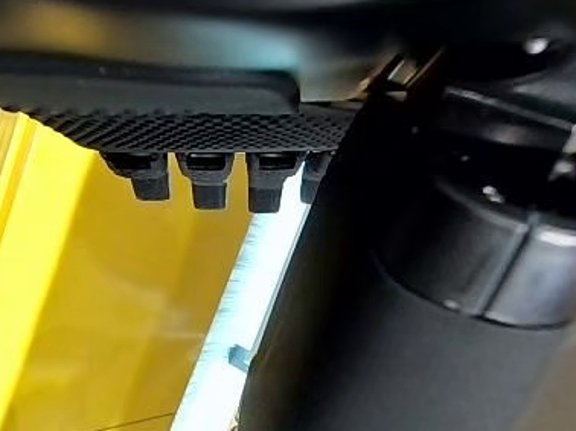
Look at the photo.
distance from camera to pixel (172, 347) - 76.3cm
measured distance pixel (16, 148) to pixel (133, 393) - 45.3cm
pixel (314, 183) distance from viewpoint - 17.2cm
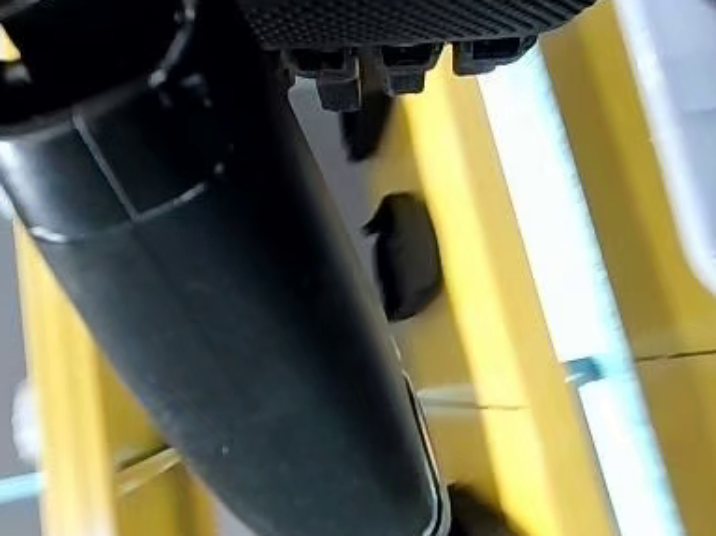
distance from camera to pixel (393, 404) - 8.1cm
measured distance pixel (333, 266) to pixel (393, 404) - 2.6cm
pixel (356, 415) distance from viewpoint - 7.4cm
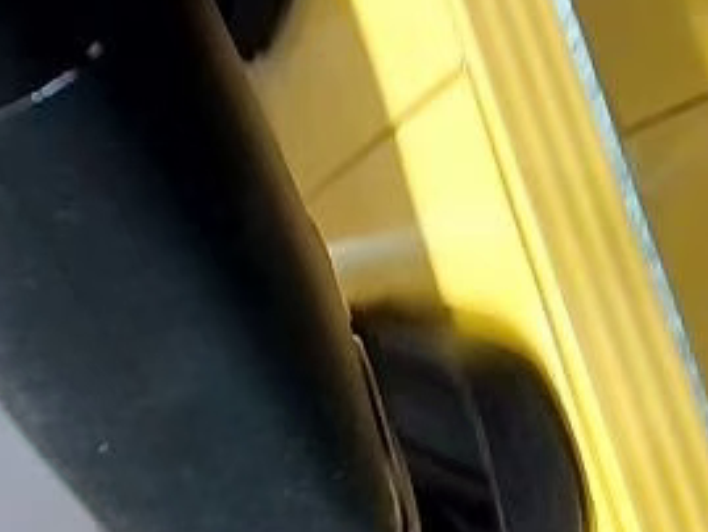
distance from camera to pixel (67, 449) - 7.3cm
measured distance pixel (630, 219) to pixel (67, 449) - 33.7cm
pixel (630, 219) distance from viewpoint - 37.2cm
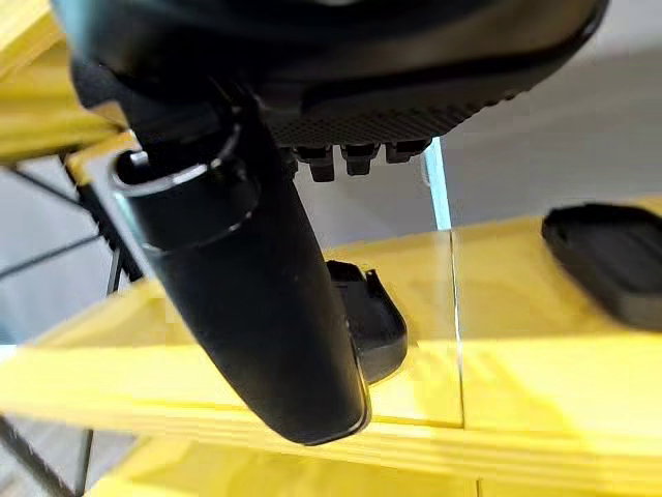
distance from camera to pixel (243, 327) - 6.2cm
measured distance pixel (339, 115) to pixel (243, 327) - 4.6cm
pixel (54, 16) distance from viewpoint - 16.5cm
